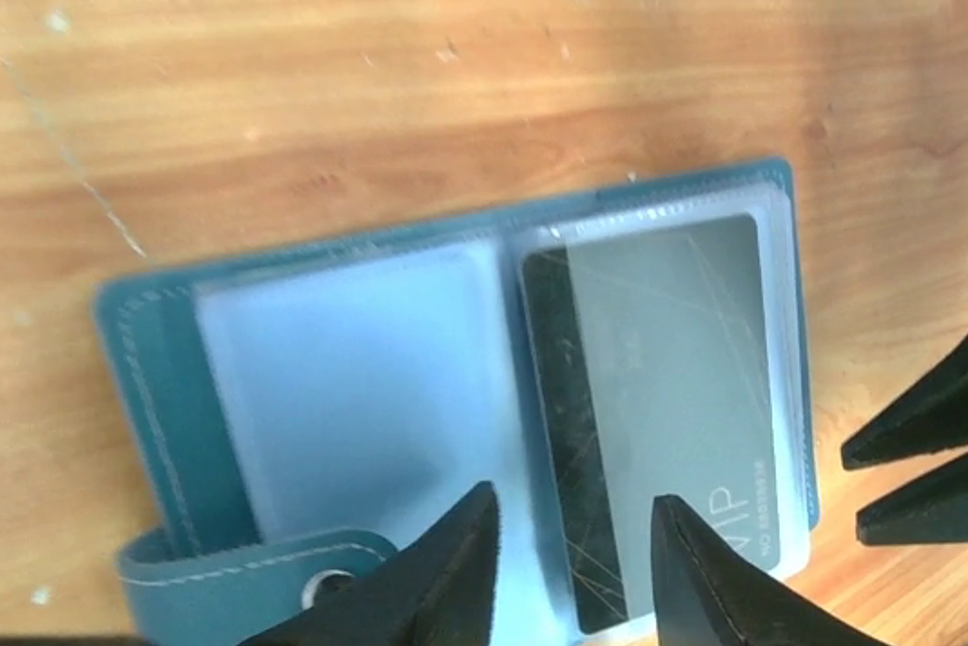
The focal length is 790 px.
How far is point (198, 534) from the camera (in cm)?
13.8
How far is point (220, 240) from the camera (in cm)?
13.4
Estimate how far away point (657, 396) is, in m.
0.18
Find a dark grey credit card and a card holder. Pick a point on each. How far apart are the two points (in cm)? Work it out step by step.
Dark grey credit card: at (644, 302), depth ≈ 17.0 cm
Card holder: at (339, 376), depth ≈ 14.6 cm
Offset in the image plane ≈ 6.1 cm
Depth offset = 17.0 - 14.6 = 2.4 cm
Distance = √(offset in the image plane² + depth offset²) = √(6.1² + 2.4²) = 6.6 cm
